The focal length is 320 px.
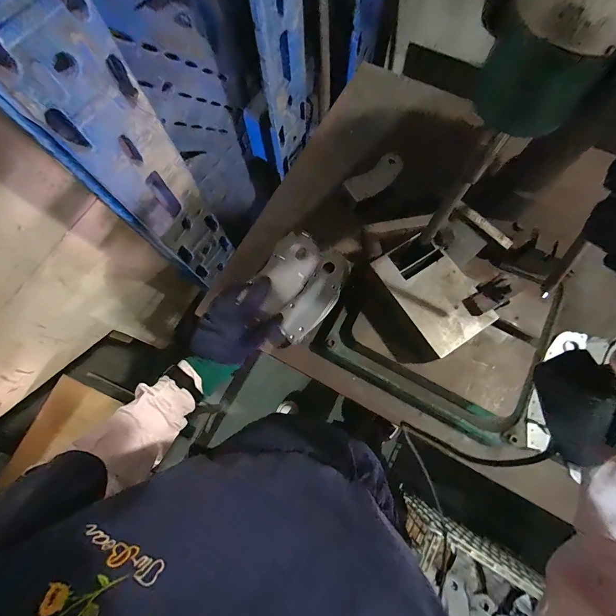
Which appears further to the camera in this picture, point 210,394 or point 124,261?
point 124,261

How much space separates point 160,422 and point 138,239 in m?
0.609

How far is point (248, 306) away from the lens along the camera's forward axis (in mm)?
494

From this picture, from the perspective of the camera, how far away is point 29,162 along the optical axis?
561 mm

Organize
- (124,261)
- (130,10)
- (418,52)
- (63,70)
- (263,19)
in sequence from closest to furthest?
(63,70)
(130,10)
(263,19)
(124,261)
(418,52)

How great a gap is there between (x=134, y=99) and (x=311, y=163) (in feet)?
1.156

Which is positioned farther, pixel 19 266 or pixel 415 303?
pixel 19 266

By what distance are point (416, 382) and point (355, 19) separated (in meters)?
1.011

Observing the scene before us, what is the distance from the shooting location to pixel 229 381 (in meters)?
0.492

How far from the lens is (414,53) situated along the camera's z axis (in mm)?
1162

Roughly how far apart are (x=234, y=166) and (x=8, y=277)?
0.611m

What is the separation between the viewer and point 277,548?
0.223 metres

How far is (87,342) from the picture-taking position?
0.878 m

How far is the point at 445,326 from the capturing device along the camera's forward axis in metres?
0.482

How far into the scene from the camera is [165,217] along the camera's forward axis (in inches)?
26.23

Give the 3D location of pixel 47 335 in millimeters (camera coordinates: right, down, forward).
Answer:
(-609, 64, 764)

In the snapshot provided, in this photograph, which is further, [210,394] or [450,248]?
[450,248]

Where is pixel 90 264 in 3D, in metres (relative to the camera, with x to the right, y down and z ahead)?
(-0.517, -0.106, 0.768)

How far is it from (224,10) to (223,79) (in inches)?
4.98

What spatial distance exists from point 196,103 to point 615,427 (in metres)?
0.872

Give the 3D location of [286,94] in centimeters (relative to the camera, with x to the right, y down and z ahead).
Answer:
(-5.3, -53.0, 77.3)

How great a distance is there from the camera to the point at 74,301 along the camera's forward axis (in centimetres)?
78.3

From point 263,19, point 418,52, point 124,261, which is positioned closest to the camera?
point 263,19
